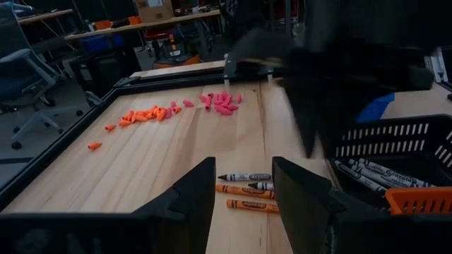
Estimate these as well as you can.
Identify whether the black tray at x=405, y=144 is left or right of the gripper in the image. right
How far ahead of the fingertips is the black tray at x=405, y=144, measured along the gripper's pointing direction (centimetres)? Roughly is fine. 17
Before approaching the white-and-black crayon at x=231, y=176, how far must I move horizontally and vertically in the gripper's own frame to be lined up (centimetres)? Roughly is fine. 1 to the left, 11 down
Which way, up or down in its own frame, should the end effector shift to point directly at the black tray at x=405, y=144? down
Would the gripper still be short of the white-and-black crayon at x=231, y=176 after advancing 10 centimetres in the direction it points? yep
